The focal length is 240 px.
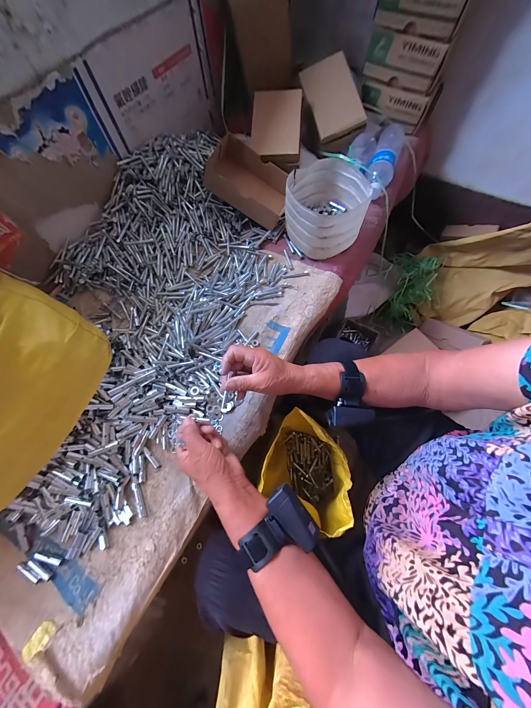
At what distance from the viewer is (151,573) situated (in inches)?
13.83

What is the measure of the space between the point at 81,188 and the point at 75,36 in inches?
9.05

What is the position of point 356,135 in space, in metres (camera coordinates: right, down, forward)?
(0.242, -0.585, 0.643)

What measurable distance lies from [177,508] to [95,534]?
12.4 centimetres

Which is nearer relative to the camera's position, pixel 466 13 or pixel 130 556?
pixel 130 556

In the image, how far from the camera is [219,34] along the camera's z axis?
0.608 m

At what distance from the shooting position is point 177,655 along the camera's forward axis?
28.15 inches

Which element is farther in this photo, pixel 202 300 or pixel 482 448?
pixel 202 300

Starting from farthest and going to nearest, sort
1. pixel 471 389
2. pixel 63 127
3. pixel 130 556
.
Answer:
1. pixel 63 127
2. pixel 130 556
3. pixel 471 389

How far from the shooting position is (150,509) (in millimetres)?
386

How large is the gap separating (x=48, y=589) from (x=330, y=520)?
1.694 ft

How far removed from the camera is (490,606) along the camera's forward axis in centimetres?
19.2

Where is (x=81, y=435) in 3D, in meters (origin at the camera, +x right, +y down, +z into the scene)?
(-0.298, 0.132, 0.390)

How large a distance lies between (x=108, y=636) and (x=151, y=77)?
1023 mm

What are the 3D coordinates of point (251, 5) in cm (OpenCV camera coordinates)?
(-3.4, -82.7, 57.0)

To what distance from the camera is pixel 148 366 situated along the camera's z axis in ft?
1.522

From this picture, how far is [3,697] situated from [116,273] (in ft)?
2.179

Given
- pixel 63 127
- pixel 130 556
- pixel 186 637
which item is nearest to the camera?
pixel 130 556

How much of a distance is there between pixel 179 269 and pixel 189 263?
0.101 feet

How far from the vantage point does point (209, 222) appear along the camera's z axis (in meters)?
0.586

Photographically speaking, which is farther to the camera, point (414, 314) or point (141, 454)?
point (414, 314)

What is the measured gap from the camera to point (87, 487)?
370 mm

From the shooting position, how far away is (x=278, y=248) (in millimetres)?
585
